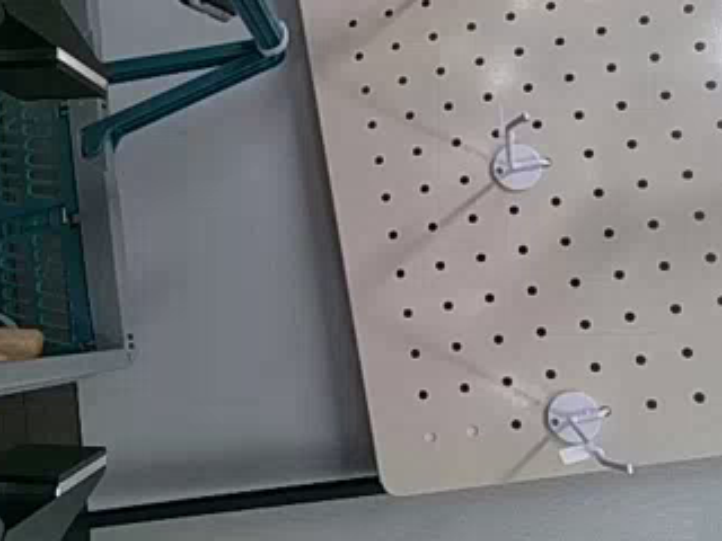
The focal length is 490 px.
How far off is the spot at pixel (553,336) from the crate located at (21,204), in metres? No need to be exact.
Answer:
Approximately 0.36 m.
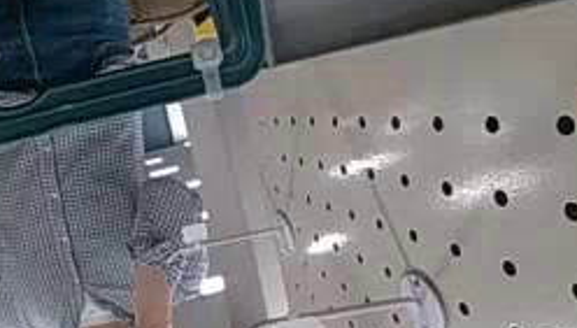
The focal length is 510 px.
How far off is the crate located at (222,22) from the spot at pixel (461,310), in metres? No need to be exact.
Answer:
Approximately 0.18 m.
